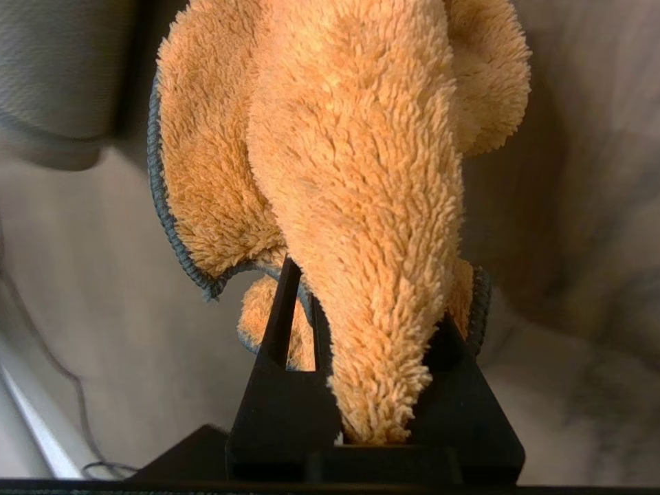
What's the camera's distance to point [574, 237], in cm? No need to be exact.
around 16cm
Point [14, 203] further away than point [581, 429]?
yes
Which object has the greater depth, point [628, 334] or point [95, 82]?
point [95, 82]
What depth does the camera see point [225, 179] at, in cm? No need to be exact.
around 10cm
